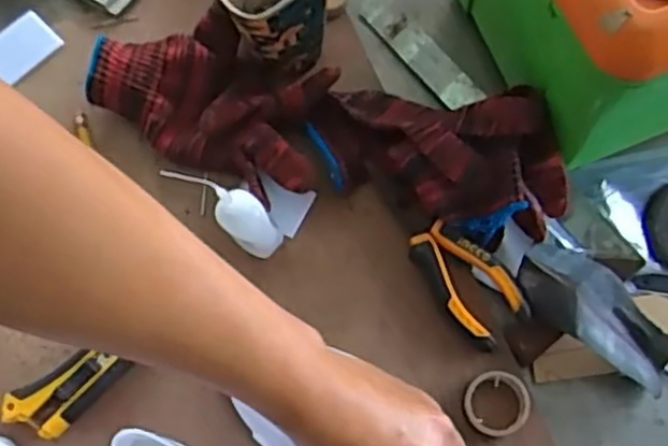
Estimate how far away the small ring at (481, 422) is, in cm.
52.3
